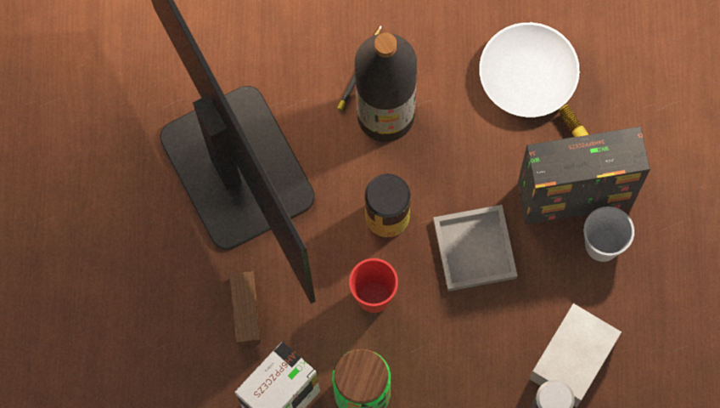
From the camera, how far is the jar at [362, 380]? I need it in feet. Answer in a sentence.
The distance between the lens and the jar at [362, 380] is 8.4 feet.
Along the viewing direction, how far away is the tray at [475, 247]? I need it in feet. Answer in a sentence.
From the lens, the tray at [475, 247] is about 9.1 feet away.
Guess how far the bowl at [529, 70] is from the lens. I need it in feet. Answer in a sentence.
The depth at the bowl at [529, 70] is 9.3 feet.
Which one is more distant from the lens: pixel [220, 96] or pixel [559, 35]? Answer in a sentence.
Checking pixel [220, 96] against pixel [559, 35], the farther from the camera turns out to be pixel [559, 35].
